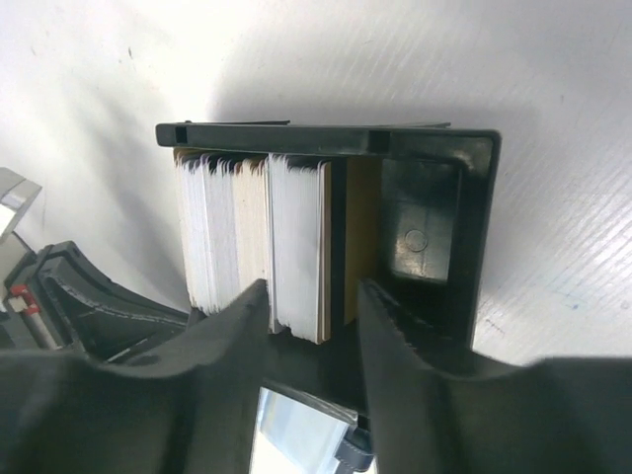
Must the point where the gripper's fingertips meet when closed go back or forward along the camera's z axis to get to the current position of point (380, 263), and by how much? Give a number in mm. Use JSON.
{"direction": "forward", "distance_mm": 36}

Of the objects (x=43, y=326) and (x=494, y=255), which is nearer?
(x=494, y=255)

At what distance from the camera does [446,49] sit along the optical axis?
0.572 feet

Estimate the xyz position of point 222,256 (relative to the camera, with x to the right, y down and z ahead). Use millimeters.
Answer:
(-47, 8, 182)

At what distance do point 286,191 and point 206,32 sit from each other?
0.475 feet

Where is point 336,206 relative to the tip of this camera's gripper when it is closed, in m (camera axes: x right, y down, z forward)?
(0.006, -0.030, 0.004)

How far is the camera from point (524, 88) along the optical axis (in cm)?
16.4

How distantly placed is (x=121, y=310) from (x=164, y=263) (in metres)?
0.06

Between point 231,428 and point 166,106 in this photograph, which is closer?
point 231,428

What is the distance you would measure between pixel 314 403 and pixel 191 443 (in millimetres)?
111

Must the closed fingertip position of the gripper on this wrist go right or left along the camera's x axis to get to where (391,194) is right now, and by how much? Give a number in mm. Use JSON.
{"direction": "right", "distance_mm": 31}

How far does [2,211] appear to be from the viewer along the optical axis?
212mm

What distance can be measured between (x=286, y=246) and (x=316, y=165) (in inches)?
1.51

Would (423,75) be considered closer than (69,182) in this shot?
Yes

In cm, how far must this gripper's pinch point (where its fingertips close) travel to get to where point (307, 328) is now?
3.5

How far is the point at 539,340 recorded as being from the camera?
19.0 cm

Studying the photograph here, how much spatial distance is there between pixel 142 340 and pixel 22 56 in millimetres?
270

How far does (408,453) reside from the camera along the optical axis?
0.07 meters

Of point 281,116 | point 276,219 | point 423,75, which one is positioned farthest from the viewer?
point 281,116

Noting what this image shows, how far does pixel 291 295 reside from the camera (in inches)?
6.82

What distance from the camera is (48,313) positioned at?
0.23m

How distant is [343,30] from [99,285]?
0.726ft

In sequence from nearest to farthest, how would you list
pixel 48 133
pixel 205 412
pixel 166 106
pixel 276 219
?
pixel 205 412, pixel 276 219, pixel 166 106, pixel 48 133

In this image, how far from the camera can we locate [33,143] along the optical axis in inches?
14.41

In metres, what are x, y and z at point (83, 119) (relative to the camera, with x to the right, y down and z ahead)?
(-0.197, -0.097, 0.320)

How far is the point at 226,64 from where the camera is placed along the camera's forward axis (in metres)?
0.23

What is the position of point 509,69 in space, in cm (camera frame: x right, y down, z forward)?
(7.7, -7.0, 16.5)
